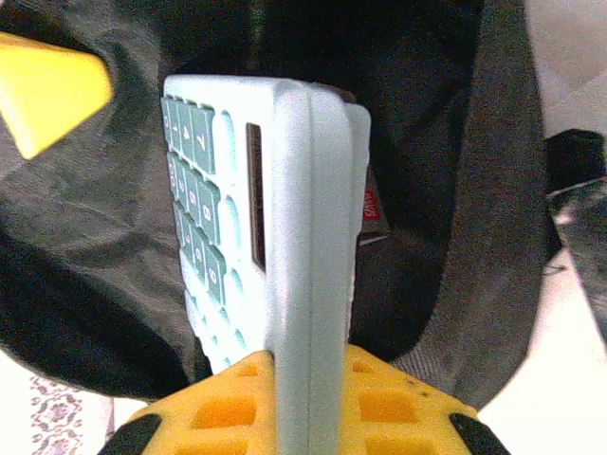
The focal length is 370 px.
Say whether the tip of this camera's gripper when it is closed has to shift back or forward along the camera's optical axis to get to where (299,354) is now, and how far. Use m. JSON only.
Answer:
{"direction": "back", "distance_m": 0.034}

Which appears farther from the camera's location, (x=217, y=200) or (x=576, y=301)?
(x=576, y=301)

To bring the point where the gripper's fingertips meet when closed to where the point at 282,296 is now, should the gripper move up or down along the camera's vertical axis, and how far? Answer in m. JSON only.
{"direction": "up", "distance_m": 0.025}

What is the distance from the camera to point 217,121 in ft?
0.298

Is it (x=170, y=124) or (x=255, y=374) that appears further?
(x=170, y=124)

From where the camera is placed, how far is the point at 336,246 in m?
0.058

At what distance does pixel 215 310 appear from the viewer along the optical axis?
128 mm

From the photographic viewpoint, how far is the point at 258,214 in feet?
0.267

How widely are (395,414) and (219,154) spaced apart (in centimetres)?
7.1

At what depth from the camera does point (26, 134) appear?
0.113m

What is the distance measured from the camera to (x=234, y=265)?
97mm

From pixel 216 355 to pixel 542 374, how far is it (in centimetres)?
14.6

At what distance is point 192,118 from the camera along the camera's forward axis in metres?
0.115

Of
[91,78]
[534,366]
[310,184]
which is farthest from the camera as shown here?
[534,366]

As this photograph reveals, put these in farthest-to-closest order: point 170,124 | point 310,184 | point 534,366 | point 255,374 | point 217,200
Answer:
1. point 534,366
2. point 170,124
3. point 217,200
4. point 255,374
5. point 310,184

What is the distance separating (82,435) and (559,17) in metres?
0.799

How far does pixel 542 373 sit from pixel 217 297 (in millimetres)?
152

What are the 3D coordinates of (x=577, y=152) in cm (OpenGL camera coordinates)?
(11.0, 3.2, -14.8)

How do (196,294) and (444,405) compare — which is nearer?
(444,405)

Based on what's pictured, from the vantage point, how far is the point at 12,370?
0.550m

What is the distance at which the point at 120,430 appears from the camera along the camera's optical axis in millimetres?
60

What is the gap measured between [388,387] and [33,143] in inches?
4.88

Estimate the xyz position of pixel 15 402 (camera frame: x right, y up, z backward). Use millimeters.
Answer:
(-433, -257, -555)

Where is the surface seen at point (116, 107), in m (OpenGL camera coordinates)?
(-0.087, 0.058, -0.173)

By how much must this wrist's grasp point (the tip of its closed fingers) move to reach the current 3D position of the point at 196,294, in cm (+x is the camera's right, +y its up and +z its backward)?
(-4.6, 0.9, -6.4)

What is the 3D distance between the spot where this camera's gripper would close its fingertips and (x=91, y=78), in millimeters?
120

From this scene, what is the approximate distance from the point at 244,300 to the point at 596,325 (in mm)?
152
